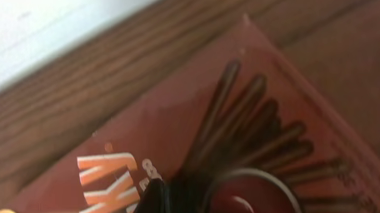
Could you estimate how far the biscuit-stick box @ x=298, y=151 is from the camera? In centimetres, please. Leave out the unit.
10.6
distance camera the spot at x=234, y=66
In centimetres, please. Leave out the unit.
11.7
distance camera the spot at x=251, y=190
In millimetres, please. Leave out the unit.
106
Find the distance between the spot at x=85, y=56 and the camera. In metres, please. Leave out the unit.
0.134
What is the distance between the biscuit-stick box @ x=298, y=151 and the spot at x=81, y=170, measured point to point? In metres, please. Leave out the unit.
0.094
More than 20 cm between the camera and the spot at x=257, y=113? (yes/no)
no
